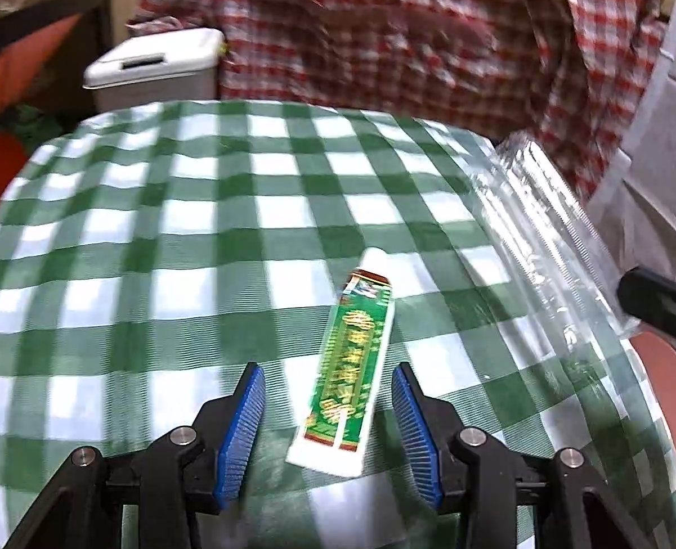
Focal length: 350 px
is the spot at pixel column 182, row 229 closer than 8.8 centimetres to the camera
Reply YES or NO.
NO.

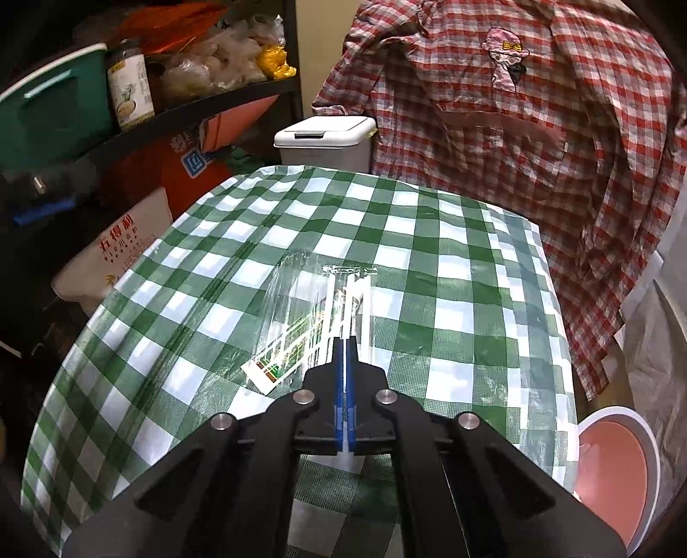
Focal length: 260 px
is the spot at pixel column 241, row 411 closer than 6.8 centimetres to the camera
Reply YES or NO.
NO.

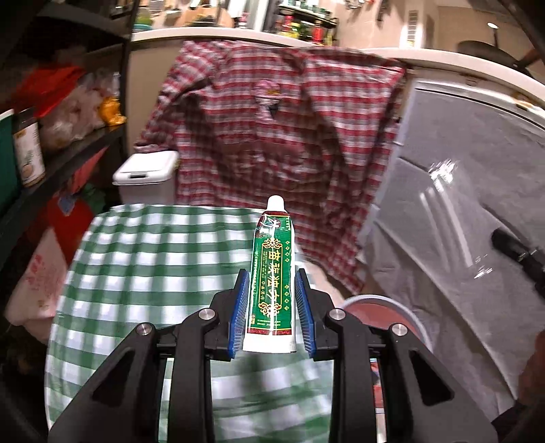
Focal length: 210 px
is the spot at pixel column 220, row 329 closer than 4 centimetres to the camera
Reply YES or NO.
NO.

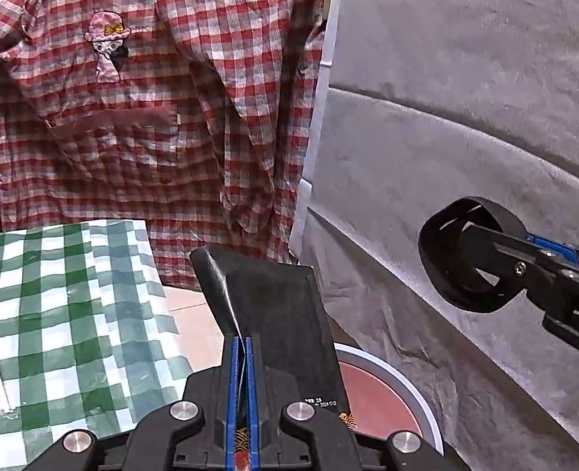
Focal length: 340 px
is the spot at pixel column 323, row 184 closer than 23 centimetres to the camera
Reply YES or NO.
NO.

